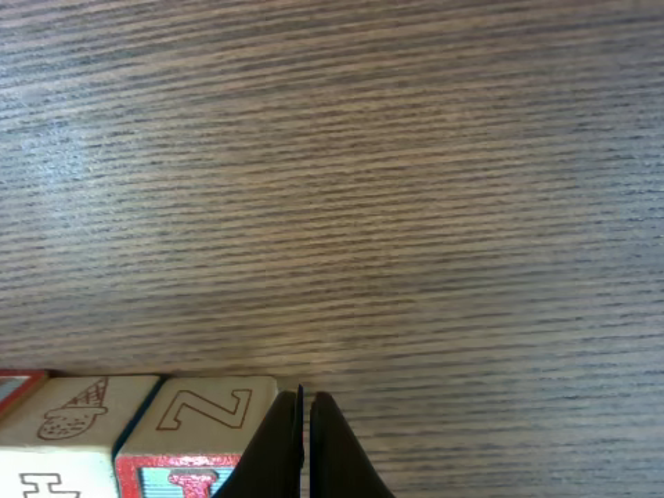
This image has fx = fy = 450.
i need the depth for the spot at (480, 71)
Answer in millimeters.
Roughly 100 millimeters.

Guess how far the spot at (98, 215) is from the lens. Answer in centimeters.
Looks like 10.5 centimeters.

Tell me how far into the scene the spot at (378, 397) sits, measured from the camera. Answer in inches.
Close to 4.6 inches.

